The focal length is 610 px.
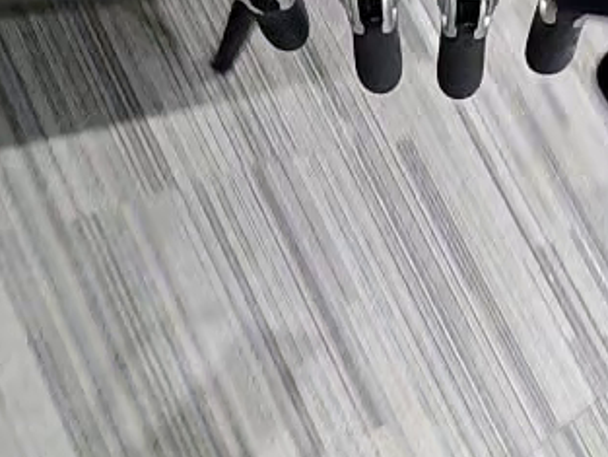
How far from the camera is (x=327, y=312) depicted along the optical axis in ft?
2.349

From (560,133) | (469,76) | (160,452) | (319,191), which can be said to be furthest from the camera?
(560,133)

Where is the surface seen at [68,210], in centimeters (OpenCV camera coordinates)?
(-22.6, -1.9, 67.0)

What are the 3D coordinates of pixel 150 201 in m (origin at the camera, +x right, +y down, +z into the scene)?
(-0.157, -0.030, 0.695)

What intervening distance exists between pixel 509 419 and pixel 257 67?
1.786ft

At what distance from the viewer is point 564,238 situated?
858mm

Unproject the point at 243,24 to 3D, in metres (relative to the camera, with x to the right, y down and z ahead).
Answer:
(-0.066, -0.233, 0.710)

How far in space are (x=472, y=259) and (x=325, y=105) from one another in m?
0.284

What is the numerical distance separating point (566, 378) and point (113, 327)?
0.560 meters

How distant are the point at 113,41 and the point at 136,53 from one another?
2.6cm

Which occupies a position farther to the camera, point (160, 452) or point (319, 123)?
point (319, 123)

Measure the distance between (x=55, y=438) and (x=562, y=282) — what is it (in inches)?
24.80

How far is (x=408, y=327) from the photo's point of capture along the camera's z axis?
2.433 feet

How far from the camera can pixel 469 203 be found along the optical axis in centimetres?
82.4

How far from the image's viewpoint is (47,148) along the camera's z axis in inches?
26.83

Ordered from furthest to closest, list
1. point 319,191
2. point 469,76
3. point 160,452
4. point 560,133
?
1. point 560,133
2. point 319,191
3. point 160,452
4. point 469,76

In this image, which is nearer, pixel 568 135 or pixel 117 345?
pixel 117 345

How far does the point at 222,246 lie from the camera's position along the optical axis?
27.70 inches

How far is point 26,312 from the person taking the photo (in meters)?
0.635

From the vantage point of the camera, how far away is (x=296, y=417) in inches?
26.58

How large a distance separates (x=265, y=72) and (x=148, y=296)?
0.305 metres

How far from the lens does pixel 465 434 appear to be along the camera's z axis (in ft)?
2.382

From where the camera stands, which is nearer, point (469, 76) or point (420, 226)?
point (469, 76)
